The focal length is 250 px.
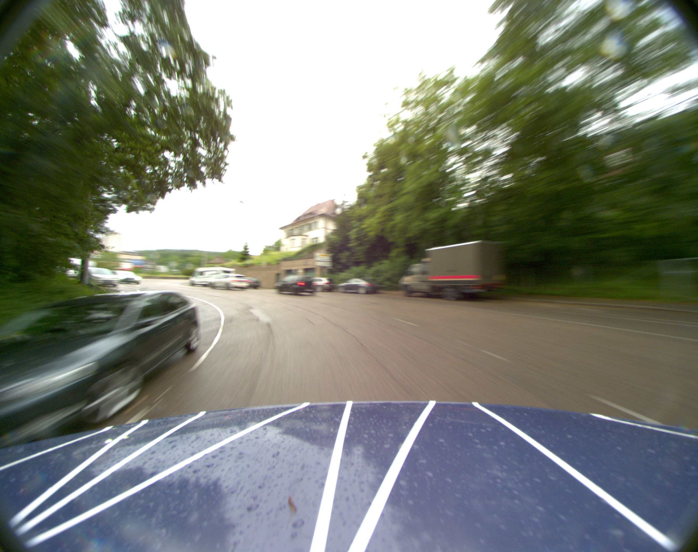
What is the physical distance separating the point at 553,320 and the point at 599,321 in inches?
44.9

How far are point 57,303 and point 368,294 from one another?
17501mm

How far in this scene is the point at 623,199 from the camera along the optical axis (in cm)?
912

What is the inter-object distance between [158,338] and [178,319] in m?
1.01

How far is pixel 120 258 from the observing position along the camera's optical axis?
59.3 meters

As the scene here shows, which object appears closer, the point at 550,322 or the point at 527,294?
the point at 550,322

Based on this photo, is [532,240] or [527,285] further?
[527,285]

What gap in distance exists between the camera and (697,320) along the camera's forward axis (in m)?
7.05

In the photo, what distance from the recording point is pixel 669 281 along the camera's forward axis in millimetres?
9725

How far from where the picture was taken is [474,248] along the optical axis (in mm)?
12088

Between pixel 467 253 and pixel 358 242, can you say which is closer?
pixel 467 253

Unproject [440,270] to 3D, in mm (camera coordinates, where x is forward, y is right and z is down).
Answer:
(13977, 5144, -451)

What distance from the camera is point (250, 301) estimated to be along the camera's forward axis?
49.8 ft

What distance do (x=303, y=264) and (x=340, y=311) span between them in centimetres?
2260

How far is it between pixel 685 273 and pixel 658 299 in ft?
7.54

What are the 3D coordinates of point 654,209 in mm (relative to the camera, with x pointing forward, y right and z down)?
(10031, 12440, -2845)

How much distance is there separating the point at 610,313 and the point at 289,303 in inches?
544

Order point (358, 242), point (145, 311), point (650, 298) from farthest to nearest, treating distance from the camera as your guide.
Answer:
point (358, 242)
point (650, 298)
point (145, 311)

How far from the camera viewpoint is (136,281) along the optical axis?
87.7 feet

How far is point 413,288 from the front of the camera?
52.5 ft

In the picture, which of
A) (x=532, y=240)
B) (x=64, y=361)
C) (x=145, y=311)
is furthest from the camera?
(x=532, y=240)

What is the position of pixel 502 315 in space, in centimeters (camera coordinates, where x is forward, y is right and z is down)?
(917, 569, 137)

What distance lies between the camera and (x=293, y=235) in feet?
157
